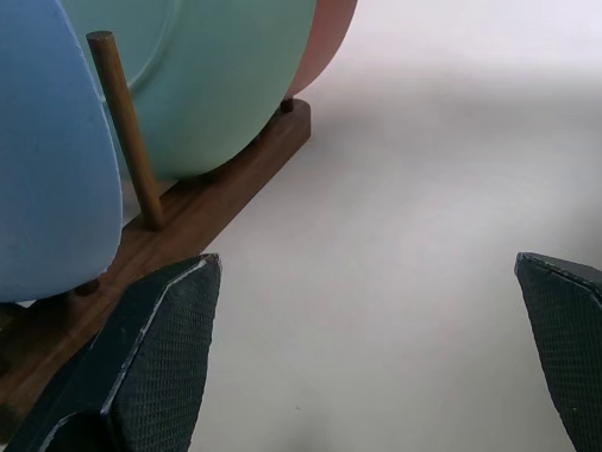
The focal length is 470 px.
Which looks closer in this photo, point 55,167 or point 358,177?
point 55,167

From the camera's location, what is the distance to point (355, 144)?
275 mm

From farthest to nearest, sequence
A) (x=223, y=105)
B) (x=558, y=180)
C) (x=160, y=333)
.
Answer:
(x=558, y=180), (x=223, y=105), (x=160, y=333)

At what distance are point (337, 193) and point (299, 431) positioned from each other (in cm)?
12.7

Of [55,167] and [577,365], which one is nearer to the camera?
[577,365]

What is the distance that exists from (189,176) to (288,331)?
3.41 inches

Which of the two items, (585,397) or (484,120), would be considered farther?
(484,120)

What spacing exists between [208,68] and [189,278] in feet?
0.351

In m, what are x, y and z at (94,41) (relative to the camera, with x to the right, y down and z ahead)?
(-0.063, -0.056, 0.146)

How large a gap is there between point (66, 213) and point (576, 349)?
113 mm

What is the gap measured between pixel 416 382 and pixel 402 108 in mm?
198

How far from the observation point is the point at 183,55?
0.547 feet

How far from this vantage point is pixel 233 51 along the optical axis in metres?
0.170

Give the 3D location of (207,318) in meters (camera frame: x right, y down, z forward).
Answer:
(-0.019, 0.019, 0.095)

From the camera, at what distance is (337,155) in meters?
0.268

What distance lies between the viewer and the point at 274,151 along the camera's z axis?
252mm

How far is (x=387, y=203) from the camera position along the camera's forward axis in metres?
0.234

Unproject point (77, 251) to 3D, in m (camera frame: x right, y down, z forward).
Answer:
(-0.059, 0.007, 0.127)

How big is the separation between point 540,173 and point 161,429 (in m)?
0.244

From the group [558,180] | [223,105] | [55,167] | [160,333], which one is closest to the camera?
[160,333]

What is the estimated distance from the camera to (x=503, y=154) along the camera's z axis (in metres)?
0.264

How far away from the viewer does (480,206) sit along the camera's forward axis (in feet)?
0.755

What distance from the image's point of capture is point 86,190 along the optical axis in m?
0.114
